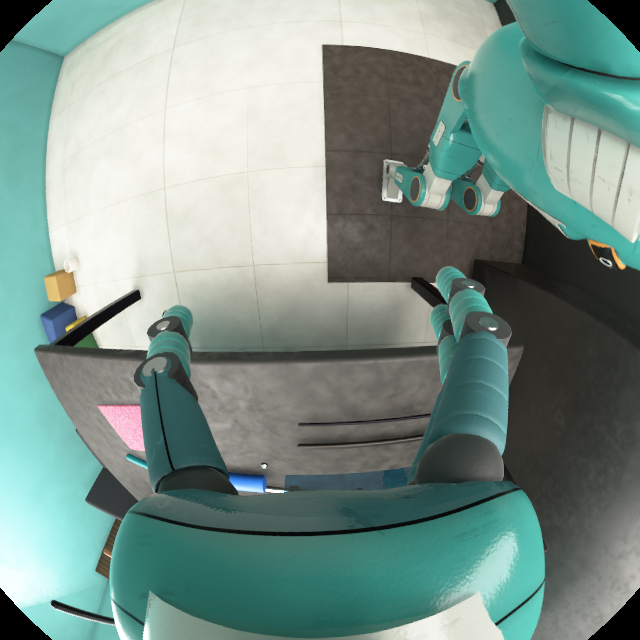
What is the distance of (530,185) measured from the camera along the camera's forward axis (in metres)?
0.227

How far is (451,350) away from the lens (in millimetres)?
98

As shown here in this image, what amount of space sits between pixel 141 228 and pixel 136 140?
1.665 feet

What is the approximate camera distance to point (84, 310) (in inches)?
47.99

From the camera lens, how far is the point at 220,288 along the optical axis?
3.924 feet

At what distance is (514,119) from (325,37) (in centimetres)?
123.4

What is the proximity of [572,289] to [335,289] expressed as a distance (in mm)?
1124

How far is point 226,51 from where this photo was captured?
0.665m

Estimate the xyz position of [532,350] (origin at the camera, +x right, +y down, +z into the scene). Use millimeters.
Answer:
(796, 114, 700)

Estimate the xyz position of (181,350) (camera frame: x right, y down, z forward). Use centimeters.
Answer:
(-5.7, 1.3, 9.3)

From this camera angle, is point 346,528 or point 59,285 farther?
point 59,285

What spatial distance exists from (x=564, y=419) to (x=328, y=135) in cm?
143.1

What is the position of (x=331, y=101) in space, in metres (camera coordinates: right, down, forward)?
(0.052, -0.979, 0.827)

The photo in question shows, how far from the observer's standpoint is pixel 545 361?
0.627 meters

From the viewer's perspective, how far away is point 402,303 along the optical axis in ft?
4.083

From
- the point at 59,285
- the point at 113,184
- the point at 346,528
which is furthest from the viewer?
the point at 59,285

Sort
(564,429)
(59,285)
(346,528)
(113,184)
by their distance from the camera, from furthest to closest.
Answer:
(59,285)
(113,184)
(564,429)
(346,528)

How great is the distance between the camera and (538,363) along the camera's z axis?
663 mm

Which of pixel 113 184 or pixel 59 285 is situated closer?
pixel 113 184

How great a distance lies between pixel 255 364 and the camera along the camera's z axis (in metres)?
0.505

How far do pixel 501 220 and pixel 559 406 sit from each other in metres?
0.990

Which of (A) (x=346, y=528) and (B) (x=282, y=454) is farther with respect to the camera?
(B) (x=282, y=454)
